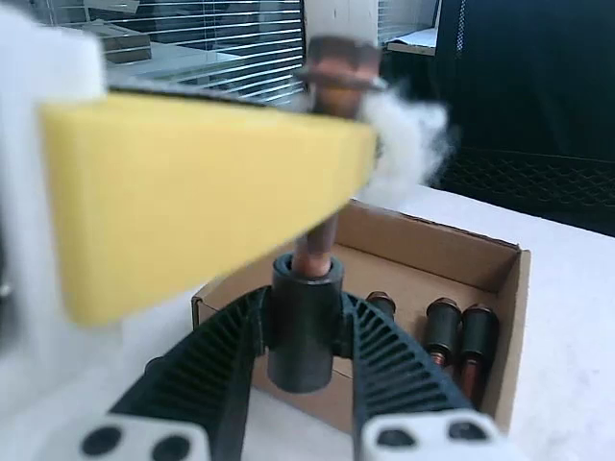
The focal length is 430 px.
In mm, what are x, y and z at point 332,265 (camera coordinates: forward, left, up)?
(123, -4, -10)

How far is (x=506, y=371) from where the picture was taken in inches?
7.40

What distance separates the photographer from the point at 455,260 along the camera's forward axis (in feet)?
1.002

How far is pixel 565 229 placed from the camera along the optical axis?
384 mm

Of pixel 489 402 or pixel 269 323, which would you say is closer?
pixel 269 323

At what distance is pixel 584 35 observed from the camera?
1.862 feet

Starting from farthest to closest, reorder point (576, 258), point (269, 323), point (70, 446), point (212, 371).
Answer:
point (576, 258) > point (269, 323) > point (212, 371) > point (70, 446)

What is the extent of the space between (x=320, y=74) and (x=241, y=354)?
6.4 cm

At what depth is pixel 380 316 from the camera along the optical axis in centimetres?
11.3

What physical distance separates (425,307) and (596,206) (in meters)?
0.547

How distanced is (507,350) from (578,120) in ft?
1.845

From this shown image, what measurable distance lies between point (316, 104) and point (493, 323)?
0.198 m

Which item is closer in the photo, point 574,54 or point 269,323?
point 269,323

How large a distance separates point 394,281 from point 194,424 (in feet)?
0.778

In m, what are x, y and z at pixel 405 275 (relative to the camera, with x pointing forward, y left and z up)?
(0.310, -0.064, -0.032)

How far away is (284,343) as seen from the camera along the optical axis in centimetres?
12.1

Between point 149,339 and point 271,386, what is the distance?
0.264 ft

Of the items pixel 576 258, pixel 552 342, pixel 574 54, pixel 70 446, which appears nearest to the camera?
pixel 70 446

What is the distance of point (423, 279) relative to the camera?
30.8 cm

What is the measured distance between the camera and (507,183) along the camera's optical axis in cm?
72.5

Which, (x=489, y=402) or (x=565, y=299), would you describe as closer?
(x=489, y=402)

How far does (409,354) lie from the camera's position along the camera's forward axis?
3.89 inches

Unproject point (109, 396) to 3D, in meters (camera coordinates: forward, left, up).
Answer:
(0.216, 0.103, -0.082)
